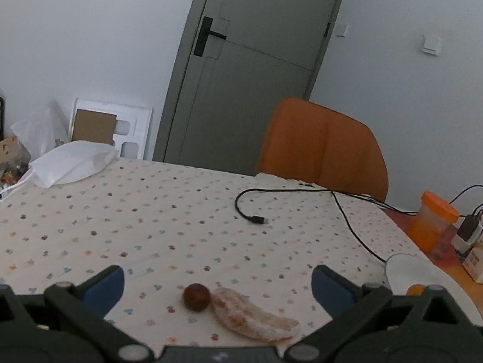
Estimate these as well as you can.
**Question:** Which way, closer to the camera or farther from it, must the white plate at (x=406, y=270) be carried to arrive at the round olive-brown fruit at (x=195, y=295)?
**Answer:** Closer

**Question:** So the gripper opens to 0.51 inches. Is the round olive-brown fruit at (x=195, y=295) narrow enough for it?
**Answer:** No

**Question:** quick depth q: does the round olive-brown fruit at (x=195, y=295) need to go farther from the cam or closer to the cam to get to the orange-lidded cup?
**Answer:** Farther

**Question:** which way does the white plate at (x=406, y=270) need to move to get to the round olive-brown fruit at (x=195, y=295)? left or right?
**Answer:** Left

**Question:** Seen from the wrist camera, is moving the round olive-brown fruit at (x=195, y=295) toward the orange-lidded cup a move to the right or to the left?
**Answer:** Right

**Question:** Which way, up or down in the image, would the round olive-brown fruit at (x=195, y=295) have to slide to end up at the orange-lidded cup?
**Answer:** Up

